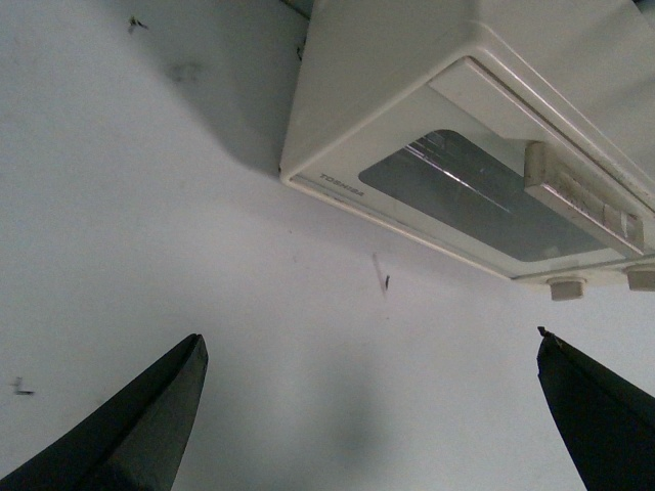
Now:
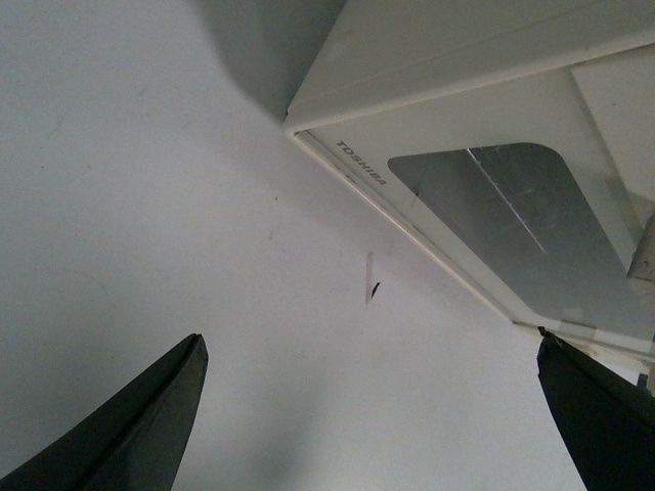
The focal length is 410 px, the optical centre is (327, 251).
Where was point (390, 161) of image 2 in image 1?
[359, 176]
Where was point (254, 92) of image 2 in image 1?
[253, 163]
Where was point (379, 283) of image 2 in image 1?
[388, 276]
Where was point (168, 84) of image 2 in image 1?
[195, 174]
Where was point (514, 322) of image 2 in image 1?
[512, 278]
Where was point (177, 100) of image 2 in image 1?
[204, 183]
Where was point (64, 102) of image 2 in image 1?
[137, 205]
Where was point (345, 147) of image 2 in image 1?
[326, 177]
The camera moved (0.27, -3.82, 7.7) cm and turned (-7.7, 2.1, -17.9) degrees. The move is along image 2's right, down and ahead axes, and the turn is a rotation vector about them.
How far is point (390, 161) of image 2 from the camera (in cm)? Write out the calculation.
In image 1: (359, 176)
Lens distortion: small
Without the rotation = (359, 176) rotated by (7.7, -2.1, 17.9) degrees = (376, 130)
Shift in y = 130 - 161 = -31 px
Pixels from centre = 130 - 251 = -121 px
Depth = (focal length * move down - pixels from centre * move ahead) / shift = (410 * (-3.82) - (-121) * 7.7) / (-31) = (-1566.2 - (-931.7)) / (-31) = -634.5 / (-31) = 20.5 cm
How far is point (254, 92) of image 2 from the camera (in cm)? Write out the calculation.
In image 1: (253, 163)
Lens distortion: small
Without the rotation = (253, 163) rotated by (7.7, -2.1, 17.9) degrees = (275, 81)
Shift in x = 275 - 254 = 21 px
Pixels from centre = 275 - 327 = -52 px
Depth = (focal length * move right - pixels from centre * move ahead) / shift = (410 * 0.27 - (-52) * 7.7) / 21 = (110.7 - (-400.4)) / 21 = 511.1 / 21 = 24.3 cm
